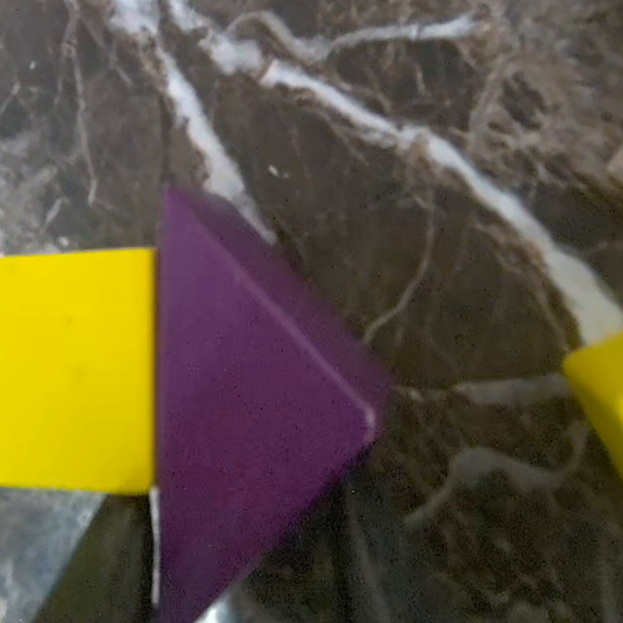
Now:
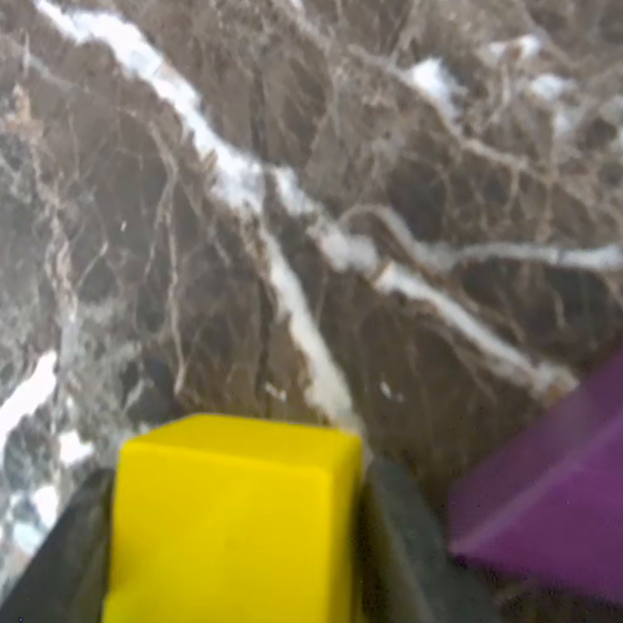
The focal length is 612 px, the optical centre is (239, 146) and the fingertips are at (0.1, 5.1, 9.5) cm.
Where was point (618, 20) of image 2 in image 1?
out of view
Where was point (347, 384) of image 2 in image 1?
[239, 171]
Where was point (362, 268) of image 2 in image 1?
[249, 69]
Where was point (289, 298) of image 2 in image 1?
[185, 105]
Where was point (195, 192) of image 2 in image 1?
[96, 24]
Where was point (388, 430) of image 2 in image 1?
[276, 204]
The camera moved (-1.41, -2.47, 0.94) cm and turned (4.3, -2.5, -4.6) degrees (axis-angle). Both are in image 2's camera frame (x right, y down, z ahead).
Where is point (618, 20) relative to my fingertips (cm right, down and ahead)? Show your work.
In image 1: out of view, so can't triangulate
Depth by eye ≈ 10.5 cm
Right of the camera ≈ 6.5 cm
Down from the camera ≈ -2.0 cm
Offset = (right, down, depth) - fingertips = (6.5, -2.0, 10.5) - (0.1, 5.1, 9.5) = (6.4, -7.1, 1.0) cm
Between the fingers? no
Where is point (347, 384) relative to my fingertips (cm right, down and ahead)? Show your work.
In image 1: (239, 171)
Lens distortion: small, but non-square pixels can throw off triangulation
Depth by eye ≈ 10.5 cm
Right of the camera ≈ 1.8 cm
Down from the camera ≈ 3.8 cm
Offset = (right, down, depth) - fingertips = (1.8, 3.8, 10.5) - (0.1, 5.1, 9.5) = (1.7, -1.3, 1.0) cm
Between the fingers? maybe
